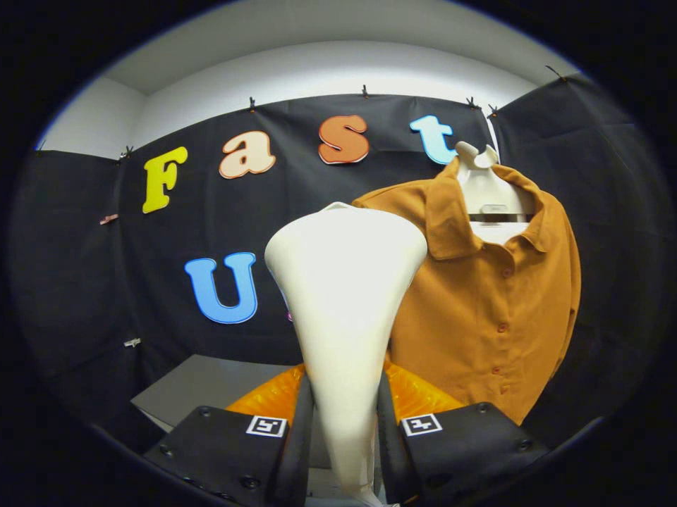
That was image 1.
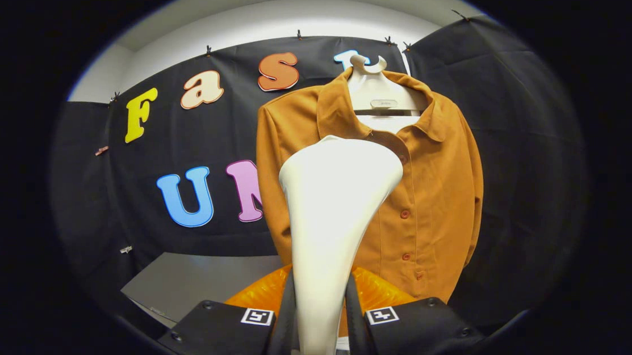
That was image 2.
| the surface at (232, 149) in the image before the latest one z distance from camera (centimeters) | 80 |
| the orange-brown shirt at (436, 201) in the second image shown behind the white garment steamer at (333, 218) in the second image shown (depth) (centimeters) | 17 |
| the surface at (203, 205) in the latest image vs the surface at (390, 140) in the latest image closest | surface at (390, 140) in the latest image |
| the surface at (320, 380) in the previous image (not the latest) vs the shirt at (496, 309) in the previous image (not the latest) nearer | surface at (320, 380) in the previous image (not the latest) |
